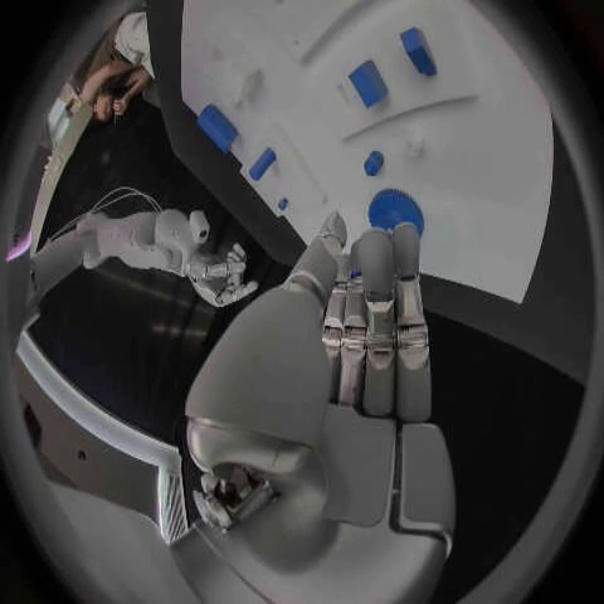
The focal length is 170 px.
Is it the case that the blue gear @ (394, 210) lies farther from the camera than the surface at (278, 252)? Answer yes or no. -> No.
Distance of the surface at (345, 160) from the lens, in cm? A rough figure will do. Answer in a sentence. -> That's 15 centimeters.
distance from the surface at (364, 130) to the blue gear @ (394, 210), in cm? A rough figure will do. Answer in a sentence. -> The distance is about 7 centimeters.
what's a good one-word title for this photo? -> robotics
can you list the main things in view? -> robot hands, blue parts, white table, a person
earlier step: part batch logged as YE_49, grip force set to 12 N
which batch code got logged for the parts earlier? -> the parts were logged as batch YE_49.
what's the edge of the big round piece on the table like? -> it has small teeth all the way around its edge.
